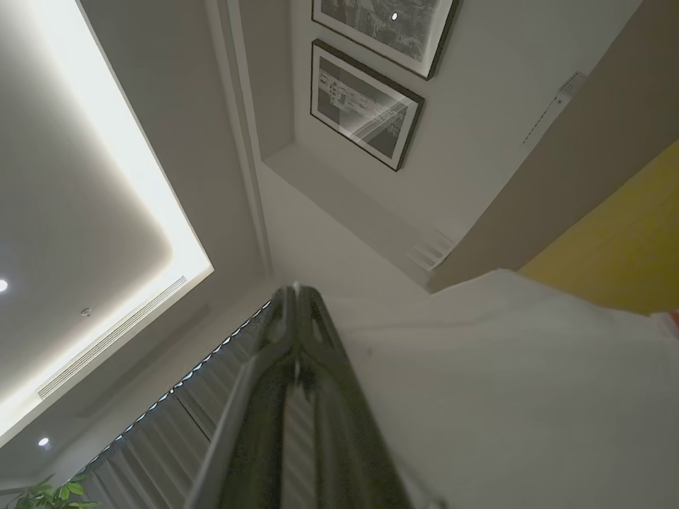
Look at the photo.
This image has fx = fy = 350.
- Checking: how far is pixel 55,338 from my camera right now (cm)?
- Roughly 208 cm
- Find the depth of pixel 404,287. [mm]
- Roughly 1944 mm
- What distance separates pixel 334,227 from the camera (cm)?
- Roughly 209 cm
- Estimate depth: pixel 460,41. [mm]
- Roughly 1250 mm
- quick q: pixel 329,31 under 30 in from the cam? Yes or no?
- No
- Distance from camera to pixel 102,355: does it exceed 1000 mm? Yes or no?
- Yes
